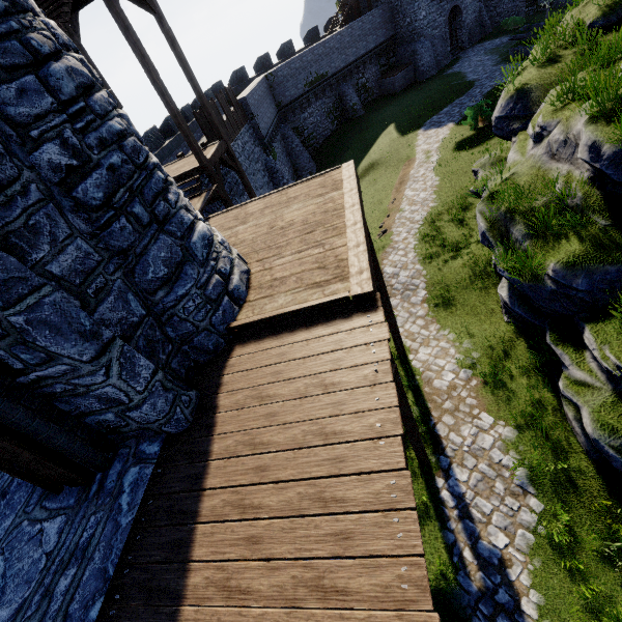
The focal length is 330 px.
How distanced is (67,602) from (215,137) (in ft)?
57.5

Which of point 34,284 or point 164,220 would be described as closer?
point 34,284

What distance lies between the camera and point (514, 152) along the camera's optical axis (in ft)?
33.6

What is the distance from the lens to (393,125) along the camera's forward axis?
27.4 meters

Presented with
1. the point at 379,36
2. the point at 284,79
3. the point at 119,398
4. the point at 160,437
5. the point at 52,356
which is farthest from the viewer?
the point at 379,36

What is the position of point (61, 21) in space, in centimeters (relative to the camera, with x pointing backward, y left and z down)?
(-785, 590, -684)

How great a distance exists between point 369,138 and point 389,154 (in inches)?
205

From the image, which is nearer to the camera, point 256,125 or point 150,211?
point 150,211

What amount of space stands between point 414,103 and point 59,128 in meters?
32.0

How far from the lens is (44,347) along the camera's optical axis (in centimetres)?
315

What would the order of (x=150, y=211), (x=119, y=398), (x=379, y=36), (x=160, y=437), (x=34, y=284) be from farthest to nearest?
(x=379, y=36), (x=150, y=211), (x=160, y=437), (x=119, y=398), (x=34, y=284)

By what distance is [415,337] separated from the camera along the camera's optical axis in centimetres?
1137

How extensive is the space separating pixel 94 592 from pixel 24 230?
3.54 meters

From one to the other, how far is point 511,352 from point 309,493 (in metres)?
8.23

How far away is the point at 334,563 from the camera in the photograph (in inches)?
103

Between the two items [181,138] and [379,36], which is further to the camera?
[379,36]

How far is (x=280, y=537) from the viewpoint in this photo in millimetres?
2901

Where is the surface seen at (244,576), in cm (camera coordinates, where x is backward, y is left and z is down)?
(-278, 57, 227)

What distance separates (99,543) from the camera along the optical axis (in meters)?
3.44

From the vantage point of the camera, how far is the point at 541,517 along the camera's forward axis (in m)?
6.75

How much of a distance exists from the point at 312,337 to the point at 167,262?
7.66 ft

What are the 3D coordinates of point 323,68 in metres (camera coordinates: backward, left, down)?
(-30.13, -1.14, -21.68)

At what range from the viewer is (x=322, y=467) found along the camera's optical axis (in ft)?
10.6
